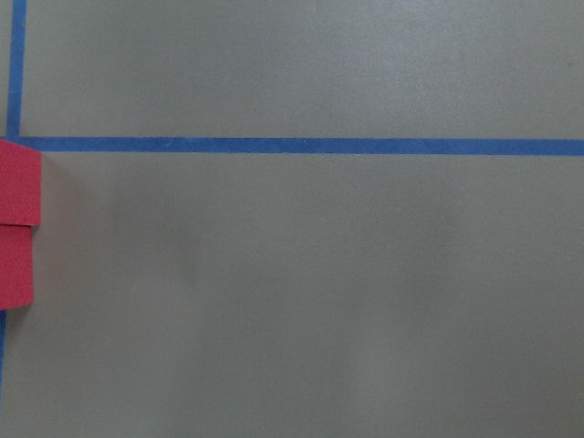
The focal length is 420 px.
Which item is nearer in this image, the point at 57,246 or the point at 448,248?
the point at 448,248

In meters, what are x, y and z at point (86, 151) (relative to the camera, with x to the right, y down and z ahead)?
(-0.138, -0.044, 0.281)

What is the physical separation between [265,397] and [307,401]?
0.03 m

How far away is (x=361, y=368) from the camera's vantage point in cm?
26.0

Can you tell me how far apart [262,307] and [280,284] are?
19mm

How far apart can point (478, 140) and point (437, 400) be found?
161 millimetres

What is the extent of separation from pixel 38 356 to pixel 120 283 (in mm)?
74

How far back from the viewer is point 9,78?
28.9 cm

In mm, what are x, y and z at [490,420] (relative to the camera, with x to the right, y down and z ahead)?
(119, 122, 251)

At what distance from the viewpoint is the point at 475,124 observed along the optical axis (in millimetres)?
261

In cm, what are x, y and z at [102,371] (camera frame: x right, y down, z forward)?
(-12.3, 10.0, 27.3)

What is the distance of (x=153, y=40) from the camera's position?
28.1cm

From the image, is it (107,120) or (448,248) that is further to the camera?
(107,120)

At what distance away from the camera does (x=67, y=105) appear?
0.28m

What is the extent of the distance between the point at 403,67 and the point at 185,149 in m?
0.15

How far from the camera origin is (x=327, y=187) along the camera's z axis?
10.50 inches

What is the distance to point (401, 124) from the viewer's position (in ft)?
0.87

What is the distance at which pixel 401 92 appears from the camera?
10.46 inches

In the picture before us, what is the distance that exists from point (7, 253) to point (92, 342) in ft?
0.25

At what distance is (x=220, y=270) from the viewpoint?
0.27 m
